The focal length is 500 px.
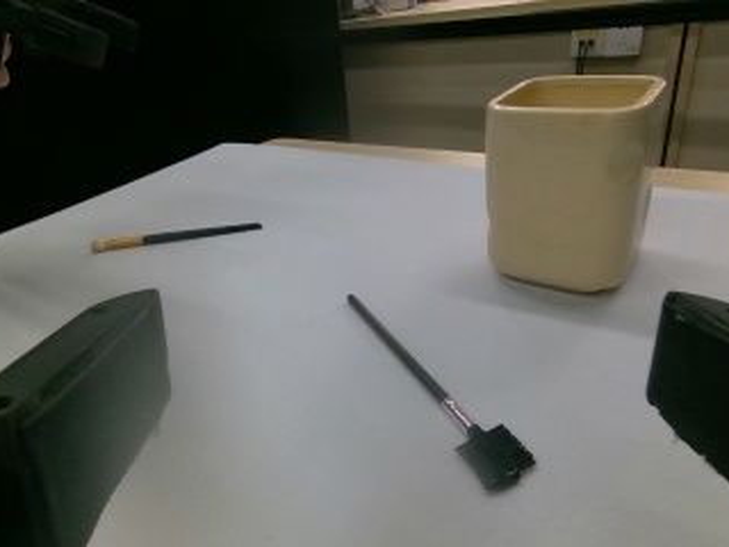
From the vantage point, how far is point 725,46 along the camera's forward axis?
1169mm

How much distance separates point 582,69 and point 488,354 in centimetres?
133.5

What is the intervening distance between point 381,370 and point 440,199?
226 millimetres

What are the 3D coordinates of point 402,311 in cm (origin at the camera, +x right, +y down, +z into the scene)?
(2.3, 2.3, 30.7)

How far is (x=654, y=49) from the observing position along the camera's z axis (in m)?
1.242

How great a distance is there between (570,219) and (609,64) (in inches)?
50.54

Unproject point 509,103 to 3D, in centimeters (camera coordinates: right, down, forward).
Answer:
(8.5, -10.0, 29.2)

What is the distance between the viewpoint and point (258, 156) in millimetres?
647

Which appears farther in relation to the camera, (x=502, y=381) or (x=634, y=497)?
(x=502, y=381)

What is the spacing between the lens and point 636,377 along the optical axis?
0.767 feet

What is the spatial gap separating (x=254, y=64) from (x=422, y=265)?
1.027 m

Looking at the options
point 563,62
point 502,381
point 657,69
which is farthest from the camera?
point 563,62

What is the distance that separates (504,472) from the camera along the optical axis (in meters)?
0.196

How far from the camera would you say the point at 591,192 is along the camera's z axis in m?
0.255

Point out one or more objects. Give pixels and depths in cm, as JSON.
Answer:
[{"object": "comb brush", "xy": [433, 386], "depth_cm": 24.2}]

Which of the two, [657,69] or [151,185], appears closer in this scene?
[151,185]

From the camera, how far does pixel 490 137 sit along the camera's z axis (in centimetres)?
27.7

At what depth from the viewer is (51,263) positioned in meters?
0.439
